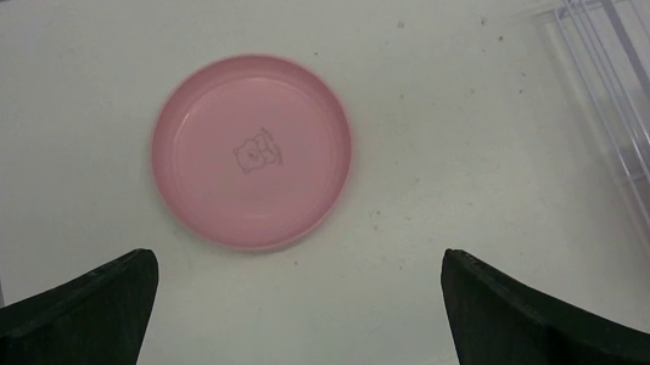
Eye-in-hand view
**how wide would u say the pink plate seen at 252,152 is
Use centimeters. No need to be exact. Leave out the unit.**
20

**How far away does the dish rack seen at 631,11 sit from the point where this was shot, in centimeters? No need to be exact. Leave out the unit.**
51

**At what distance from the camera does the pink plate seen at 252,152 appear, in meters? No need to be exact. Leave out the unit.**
0.47

